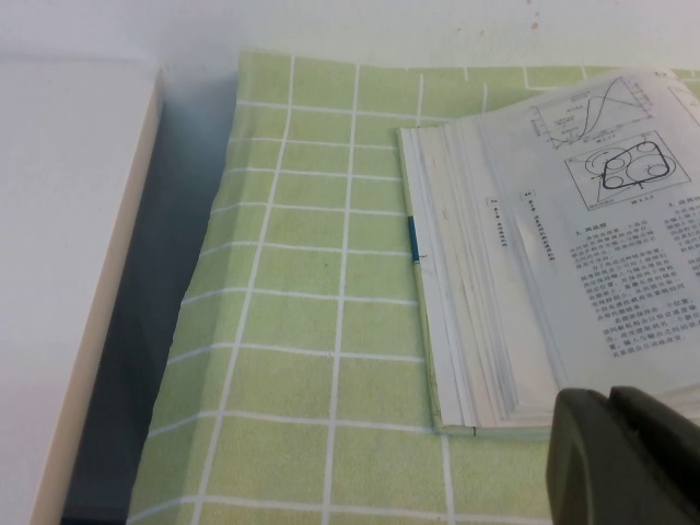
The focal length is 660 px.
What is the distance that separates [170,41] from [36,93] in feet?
0.375

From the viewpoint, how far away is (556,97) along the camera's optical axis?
18.52 inches

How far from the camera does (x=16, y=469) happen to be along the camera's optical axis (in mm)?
278

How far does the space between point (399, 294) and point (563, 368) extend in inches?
3.71

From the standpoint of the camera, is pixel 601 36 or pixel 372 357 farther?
pixel 601 36

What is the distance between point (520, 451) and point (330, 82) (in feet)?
1.153

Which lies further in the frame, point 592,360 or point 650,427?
point 592,360

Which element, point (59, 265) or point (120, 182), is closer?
point (59, 265)

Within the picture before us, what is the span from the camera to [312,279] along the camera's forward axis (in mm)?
363

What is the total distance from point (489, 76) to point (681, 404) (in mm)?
369

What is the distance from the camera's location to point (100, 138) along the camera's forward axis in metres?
0.477

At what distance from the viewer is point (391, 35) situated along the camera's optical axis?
1.825ft

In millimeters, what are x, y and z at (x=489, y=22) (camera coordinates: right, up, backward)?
(119, 207, -552)

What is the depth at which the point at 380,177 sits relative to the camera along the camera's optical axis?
44.6cm

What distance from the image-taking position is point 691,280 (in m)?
0.306

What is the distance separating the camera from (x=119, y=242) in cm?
40.6

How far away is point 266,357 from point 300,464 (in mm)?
62

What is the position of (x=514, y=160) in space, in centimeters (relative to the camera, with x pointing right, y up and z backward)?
(11.0, 7.3, -43.4)

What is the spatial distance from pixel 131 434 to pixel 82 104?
0.533 m

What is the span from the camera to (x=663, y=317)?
0.298 meters

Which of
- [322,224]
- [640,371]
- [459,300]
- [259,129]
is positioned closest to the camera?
[640,371]

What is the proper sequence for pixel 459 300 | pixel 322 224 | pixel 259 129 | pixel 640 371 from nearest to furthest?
pixel 640 371
pixel 459 300
pixel 322 224
pixel 259 129

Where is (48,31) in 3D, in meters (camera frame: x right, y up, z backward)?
(-0.245, 0.198, -0.549)
